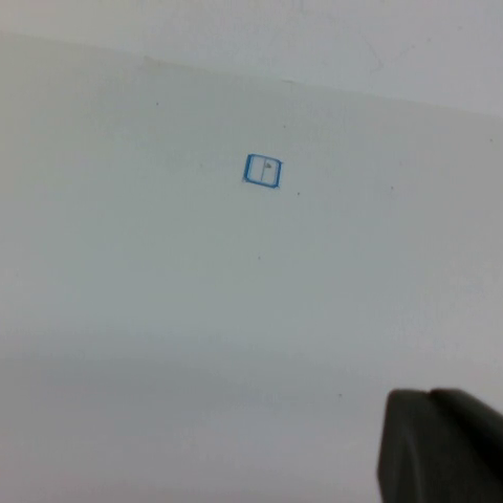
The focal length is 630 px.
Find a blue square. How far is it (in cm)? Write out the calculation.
Location: (263, 170)
Endpoints: (246, 166), (280, 174)
Size in the image = √((280 − 246)² + (174 − 166)²) = 35 px
Actual size ≈ 2.0 cm
Depth = focal length × actual size / size in the image = 630 × 2.0 / 35 = 36.0 cm
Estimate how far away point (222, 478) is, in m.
0.224
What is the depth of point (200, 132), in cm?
37.6
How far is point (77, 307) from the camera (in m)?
0.266
